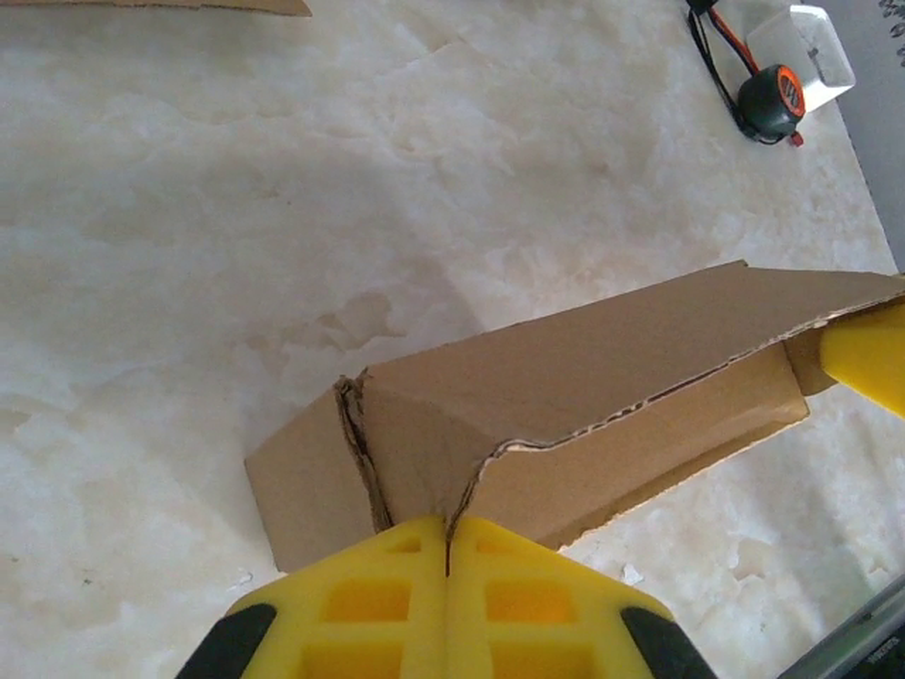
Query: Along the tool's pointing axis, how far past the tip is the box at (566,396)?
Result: 1.5cm
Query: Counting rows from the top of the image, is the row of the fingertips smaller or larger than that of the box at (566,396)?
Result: larger
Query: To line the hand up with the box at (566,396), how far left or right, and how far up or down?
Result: 2.1cm to the right, 2.0cm up
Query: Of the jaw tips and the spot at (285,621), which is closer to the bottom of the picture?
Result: the spot at (285,621)
